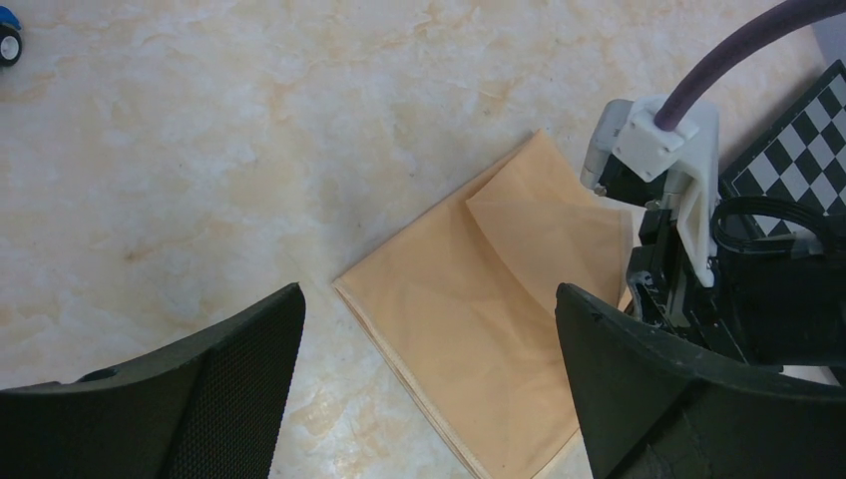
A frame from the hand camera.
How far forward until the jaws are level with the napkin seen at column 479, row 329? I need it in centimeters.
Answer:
About 9.6 centimeters, forward only.
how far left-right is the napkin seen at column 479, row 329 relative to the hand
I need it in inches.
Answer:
It's 1.6 inches right.
